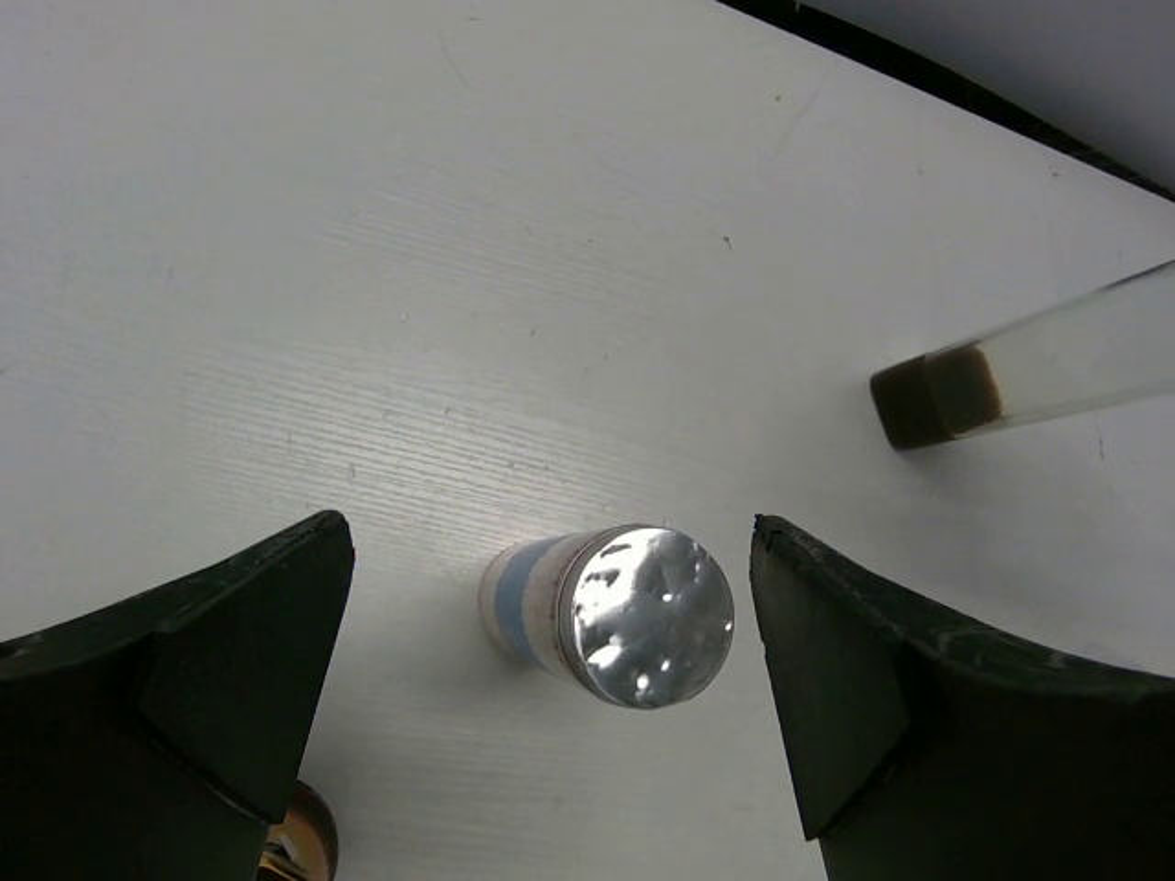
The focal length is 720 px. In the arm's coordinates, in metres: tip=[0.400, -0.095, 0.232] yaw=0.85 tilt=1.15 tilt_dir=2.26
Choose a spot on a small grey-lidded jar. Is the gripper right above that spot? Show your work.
Small grey-lidded jar: pixel (621, 610)
Spot straight below the gripper: (411, 580)
Offset right in the picture ≈ 0.045 m
Offset up in the picture ≈ -0.015 m
Picture right, in the arm's axes = (cos(yaw), sin(yaw)) = (cos(0.85), sin(0.85)) = (0.660, 0.751)
Picture up, in the arm's axes = (-sin(yaw), cos(yaw)) = (-0.751, 0.660)
Move = offset right × picture right + offset up × picture up = 0.045 × (0.660, 0.751) + (-0.015) × (-0.751, 0.660) = (0.041, 0.024) m
New position = tip + move = (0.400, -0.095) + (0.041, 0.024) = (0.441, -0.071) m
Length of the move = √(0.041² + 0.024²) = 0.048 m
Lined up (within 0.02 m)? 0.048 ≥ 0.02, so no
